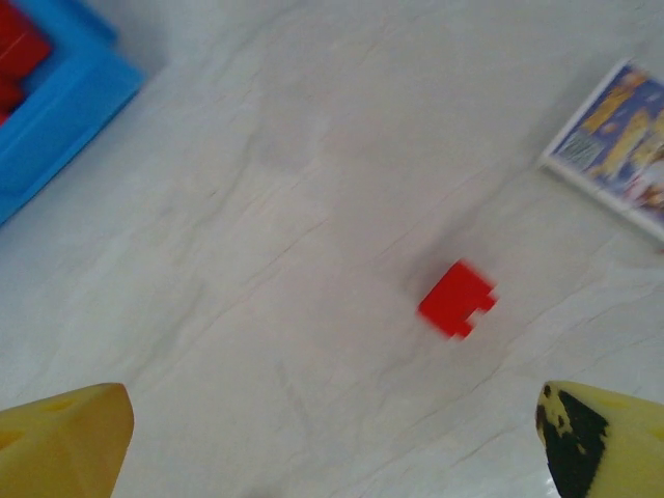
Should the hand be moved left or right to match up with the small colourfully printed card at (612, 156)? Right
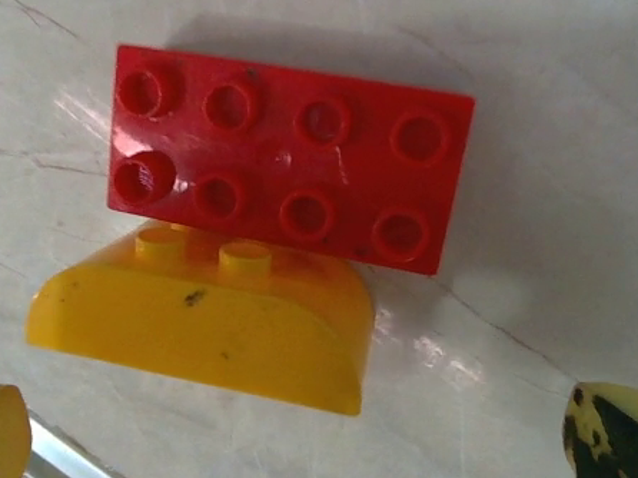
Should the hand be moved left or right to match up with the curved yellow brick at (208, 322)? Left
